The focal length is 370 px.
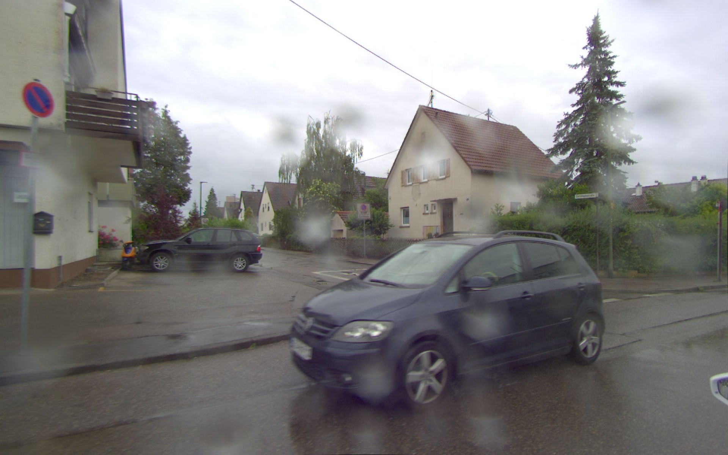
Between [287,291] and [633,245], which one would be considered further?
[633,245]

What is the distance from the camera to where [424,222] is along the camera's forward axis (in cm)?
2536

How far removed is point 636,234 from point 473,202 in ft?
28.9

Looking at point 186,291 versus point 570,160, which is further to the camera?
point 570,160

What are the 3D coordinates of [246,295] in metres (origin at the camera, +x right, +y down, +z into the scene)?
(-2.75, 1.43, 8.52)

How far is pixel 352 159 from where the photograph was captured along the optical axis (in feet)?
117

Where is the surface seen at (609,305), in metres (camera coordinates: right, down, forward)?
(3.07, 0.91, 4.73)

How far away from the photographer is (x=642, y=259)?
14.6 meters

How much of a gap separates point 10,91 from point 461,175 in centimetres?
2066

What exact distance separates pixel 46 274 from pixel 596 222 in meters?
16.8

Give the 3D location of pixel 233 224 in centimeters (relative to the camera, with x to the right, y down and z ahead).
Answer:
(-623, -28, 1740)

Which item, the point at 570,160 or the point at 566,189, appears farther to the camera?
the point at 570,160

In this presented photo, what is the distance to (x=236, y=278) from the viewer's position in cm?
1181

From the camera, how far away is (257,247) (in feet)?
51.3

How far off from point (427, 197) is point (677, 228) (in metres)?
13.2

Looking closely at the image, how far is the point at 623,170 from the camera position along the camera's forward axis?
16.5 m

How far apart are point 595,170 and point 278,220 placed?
1251 inches

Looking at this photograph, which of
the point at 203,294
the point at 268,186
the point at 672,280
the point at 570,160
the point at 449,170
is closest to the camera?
the point at 203,294

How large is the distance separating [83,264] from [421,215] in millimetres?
18625

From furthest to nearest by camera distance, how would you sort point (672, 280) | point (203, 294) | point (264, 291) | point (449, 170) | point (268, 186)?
point (268, 186), point (449, 170), point (672, 280), point (264, 291), point (203, 294)

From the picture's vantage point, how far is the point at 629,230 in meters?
14.4

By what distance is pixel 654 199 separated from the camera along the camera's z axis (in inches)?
909

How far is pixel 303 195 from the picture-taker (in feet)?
122
